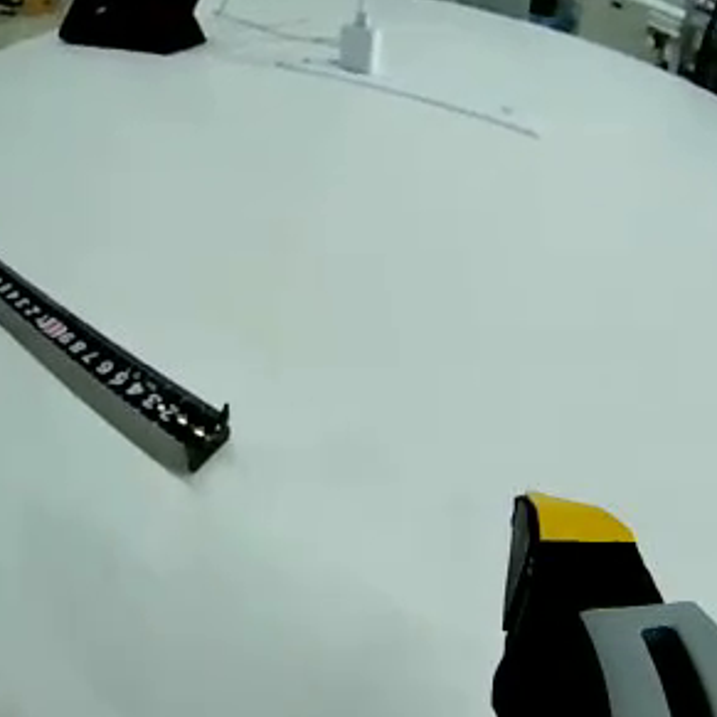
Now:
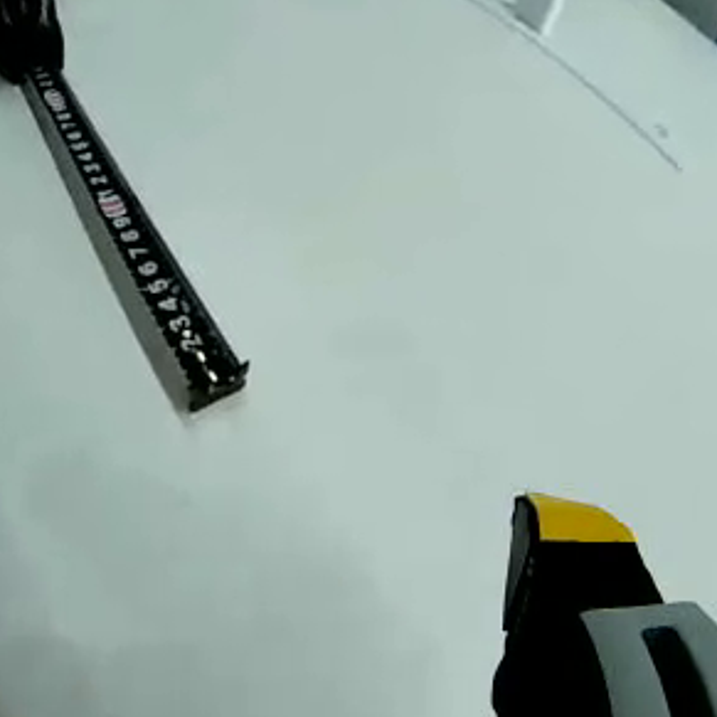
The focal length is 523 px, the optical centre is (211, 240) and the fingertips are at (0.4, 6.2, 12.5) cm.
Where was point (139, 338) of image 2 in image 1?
[115, 425]
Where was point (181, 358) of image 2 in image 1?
[165, 428]
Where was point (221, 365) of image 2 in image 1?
[203, 421]
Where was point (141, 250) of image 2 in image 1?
[93, 354]
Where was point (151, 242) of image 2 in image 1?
[100, 345]
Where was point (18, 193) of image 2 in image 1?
out of view
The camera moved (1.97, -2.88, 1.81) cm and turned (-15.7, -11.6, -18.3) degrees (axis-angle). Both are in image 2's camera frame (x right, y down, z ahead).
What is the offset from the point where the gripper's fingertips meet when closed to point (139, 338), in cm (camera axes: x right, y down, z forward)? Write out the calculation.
Same point in image 1: (115, 425)
Lens distortion: too large to triangulate
Depth ≈ 20.8 cm
Right of the camera = (x − centre x) × depth ÷ focal length = (139 − 211) × 20.8 ÷ 523 = -2.9 cm
Down from the camera = (y − centre y) × depth ÷ focal length = (338 − 240) × 20.8 ÷ 523 = 3.9 cm
From the fingertips = (right, down, depth) − fingertips = (-2.9, 3.9, 20.8) − (0.4, 6.2, 12.5) = (-3.3, -2.3, 8.3) cm
Between the fingers? no
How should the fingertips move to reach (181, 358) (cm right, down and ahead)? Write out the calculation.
Same point in image 1: (165, 428)
Lens distortion: small
Without the rotation = (165, 428) rotated by (15.7, 11.6, 18.3) degrees = (238, 273)
Shift in y = 273 − 358 = -85 px
Pixels from centre = 273 − 240 = 33 px
Depth = (focal length × move down − pixels from centre × move ahead) ÷ shift = (523 × (-2.88) − 33 × 1.81) ÷ (-85) = (-1506.24 − 59.73) ÷ (-85) = -1565.97 ÷ (-85) = 18.4 cm
Right of the camera = (x − centre x) × depth ÷ focal length = (181 − 211) × 18.4 ÷ 523 = -1.1 cm
Down from the camera = (y − centre y) × depth ÷ focal length = (358 − 240) × 18.4 ÷ 523 = 4.2 cm
From the fingertips = (right, down, depth) − fingertips = (-1.1, 4.2, 18.4) − (0.4, 6.2, 12.5) = (-1.5, -2.0, 5.9) cm
Between the fingers? no
